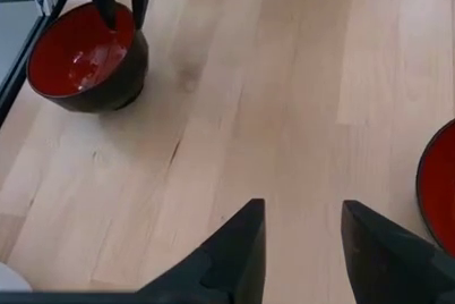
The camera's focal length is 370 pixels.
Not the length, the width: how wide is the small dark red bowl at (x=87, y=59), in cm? 11.5
